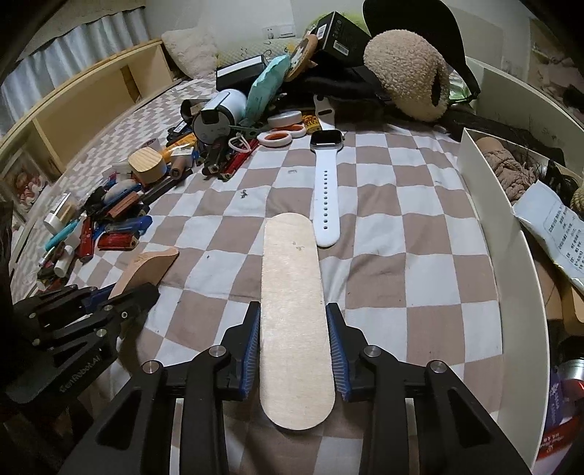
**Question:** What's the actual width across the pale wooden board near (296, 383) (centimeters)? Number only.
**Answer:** 3

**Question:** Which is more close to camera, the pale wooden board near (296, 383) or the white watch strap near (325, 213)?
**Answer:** pale wooden board

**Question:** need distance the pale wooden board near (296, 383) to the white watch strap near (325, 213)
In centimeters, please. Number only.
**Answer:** 12

